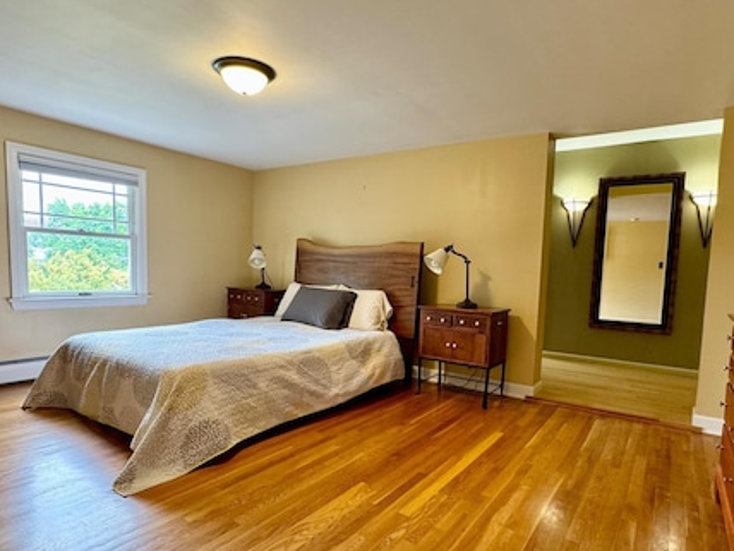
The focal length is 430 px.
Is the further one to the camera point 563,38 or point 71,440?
point 71,440

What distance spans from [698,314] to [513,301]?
7.37 feet

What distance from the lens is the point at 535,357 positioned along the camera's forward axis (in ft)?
11.7

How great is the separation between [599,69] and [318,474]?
8.99 feet

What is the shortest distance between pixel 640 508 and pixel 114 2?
3.38m

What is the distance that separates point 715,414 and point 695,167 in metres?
2.76

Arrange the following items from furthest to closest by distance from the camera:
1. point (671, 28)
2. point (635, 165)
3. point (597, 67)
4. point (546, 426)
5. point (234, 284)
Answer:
point (234, 284) → point (635, 165) → point (546, 426) → point (597, 67) → point (671, 28)

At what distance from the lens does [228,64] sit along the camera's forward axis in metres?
2.63

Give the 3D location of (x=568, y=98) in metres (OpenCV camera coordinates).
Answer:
(1.36, -1.16, 2.85)

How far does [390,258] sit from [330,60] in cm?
196

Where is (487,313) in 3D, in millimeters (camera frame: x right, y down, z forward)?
(962, 309, 3270)

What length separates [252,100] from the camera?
3280 mm

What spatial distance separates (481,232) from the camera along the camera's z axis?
3833 millimetres

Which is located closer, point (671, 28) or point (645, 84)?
point (671, 28)

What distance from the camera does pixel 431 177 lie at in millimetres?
4141

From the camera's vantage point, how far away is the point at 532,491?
78.4 inches

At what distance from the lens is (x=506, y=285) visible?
3.69 metres

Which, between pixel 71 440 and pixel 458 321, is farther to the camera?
pixel 458 321

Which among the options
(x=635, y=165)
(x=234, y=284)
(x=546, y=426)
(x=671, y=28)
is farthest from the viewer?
(x=234, y=284)

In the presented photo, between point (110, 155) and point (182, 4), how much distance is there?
2.69 metres

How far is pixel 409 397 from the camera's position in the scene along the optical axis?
3.61 meters

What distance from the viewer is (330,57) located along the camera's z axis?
255 cm

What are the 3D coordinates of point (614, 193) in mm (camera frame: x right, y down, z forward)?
(2820, -912, 4715)
